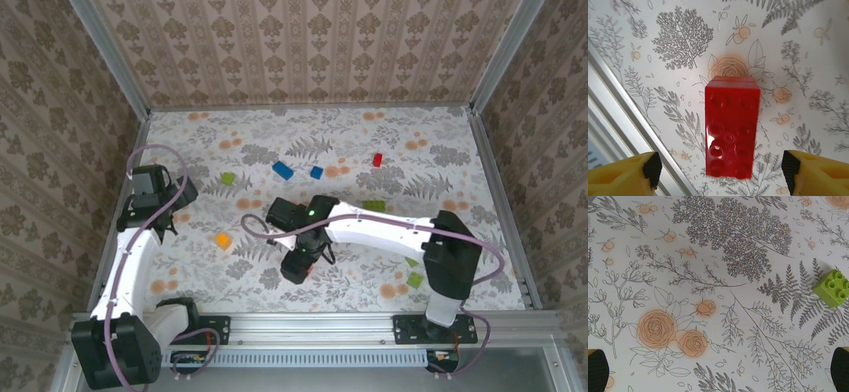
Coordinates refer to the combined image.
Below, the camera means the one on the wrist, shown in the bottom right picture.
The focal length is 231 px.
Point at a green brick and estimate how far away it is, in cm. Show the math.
Position in the image: (833, 287)
Opposite edges: (823, 300), (845, 277)
Span in the image = √((845 - 823)² + (300 - 277)²) = 32 px
True span ≈ 3.6 cm
Depth = focal length × true span / span in the image = 231 × 3.6 / 32 = 26.0 cm
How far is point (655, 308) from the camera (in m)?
0.24
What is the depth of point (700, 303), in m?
0.25
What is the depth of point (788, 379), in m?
0.24
